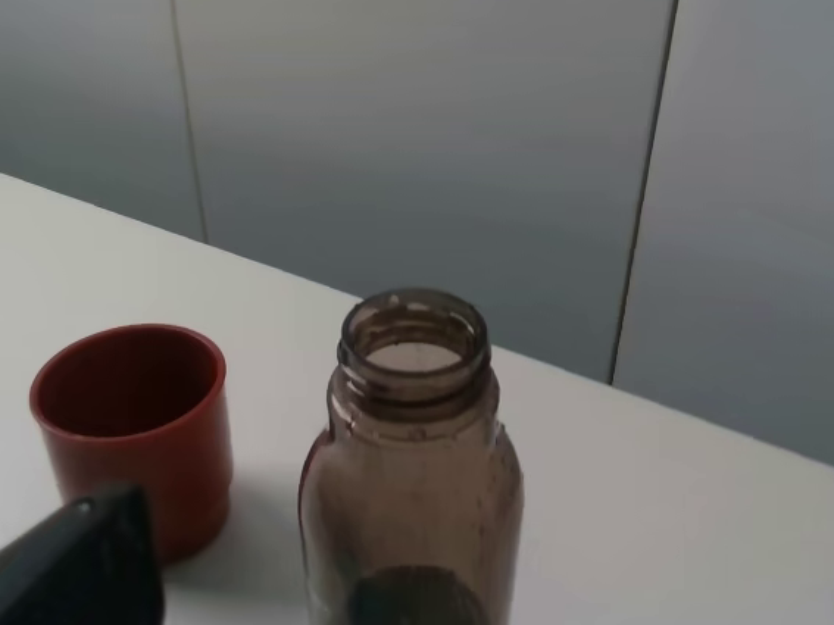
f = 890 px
Pulled directly away from the camera, would the bottle at (409, 496) lead the way ahead of the red cup?
Answer:
no
Which way should the gripper drift, left or right, to steer clear of the red cup?
Answer:
right
If you set aside whichever of the red cup and the bottle at (409, 496) is farther from the camera, is the red cup what remains?
Answer:
no
A tight bounding box around the bottle at (409, 496) must grow to also include the red cup. Which side edge has to be pushed outward, the left or right one?
Answer:
left
